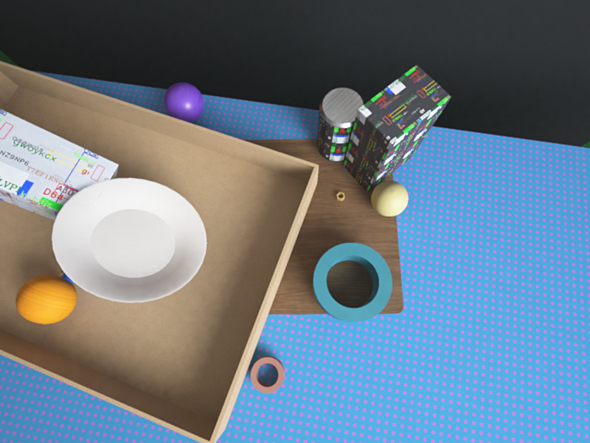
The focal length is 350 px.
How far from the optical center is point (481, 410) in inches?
20.00

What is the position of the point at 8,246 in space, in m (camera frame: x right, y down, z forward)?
(-0.474, 0.041, 0.587)

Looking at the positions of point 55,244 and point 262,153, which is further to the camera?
point 262,153

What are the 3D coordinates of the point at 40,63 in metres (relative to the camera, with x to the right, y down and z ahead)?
(-0.898, -0.555, 1.249)

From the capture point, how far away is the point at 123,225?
0.50 meters

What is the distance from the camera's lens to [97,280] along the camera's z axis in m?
0.44

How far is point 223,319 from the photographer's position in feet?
1.79

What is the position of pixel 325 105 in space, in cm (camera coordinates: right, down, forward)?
(4.4, -16.6, 50.5)

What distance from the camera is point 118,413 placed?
52.0 centimetres

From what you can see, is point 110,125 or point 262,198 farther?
point 110,125

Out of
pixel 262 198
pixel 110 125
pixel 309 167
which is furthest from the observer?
pixel 110 125

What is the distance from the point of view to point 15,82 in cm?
65.4

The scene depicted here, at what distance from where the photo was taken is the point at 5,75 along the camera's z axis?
0.64 m

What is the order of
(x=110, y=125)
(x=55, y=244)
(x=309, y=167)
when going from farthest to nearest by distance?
1. (x=110, y=125)
2. (x=309, y=167)
3. (x=55, y=244)

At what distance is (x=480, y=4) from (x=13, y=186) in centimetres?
90.2

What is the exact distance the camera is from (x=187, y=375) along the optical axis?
52.7 centimetres

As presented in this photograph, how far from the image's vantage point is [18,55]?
122.0 centimetres

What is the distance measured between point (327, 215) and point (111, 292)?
0.33 meters

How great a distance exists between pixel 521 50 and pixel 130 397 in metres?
1.06

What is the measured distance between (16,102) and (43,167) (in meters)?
0.31

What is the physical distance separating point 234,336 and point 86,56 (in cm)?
111.5

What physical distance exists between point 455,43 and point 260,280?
743 mm

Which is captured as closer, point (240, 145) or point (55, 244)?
point (55, 244)
